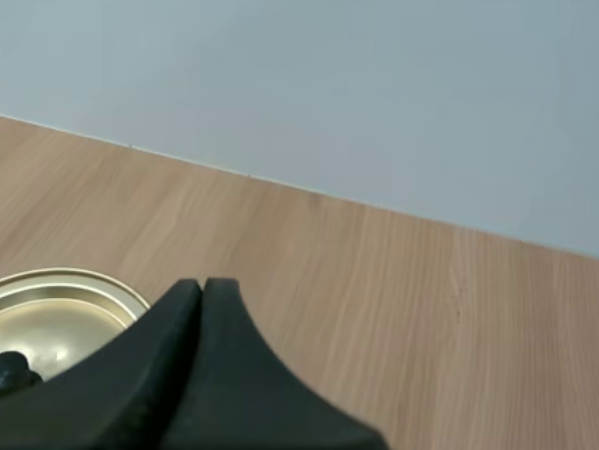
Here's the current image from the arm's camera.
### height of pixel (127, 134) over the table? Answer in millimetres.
16 millimetres.

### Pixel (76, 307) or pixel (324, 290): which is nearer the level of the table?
Pixel (324, 290).

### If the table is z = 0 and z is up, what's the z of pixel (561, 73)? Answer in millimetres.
166 millimetres.

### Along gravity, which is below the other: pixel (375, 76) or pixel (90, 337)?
Pixel (90, 337).

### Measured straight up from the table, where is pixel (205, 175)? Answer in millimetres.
0 millimetres.

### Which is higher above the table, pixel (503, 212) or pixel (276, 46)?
Pixel (276, 46).

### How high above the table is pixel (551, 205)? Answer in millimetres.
46 millimetres.

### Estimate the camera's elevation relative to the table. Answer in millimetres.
356 millimetres.

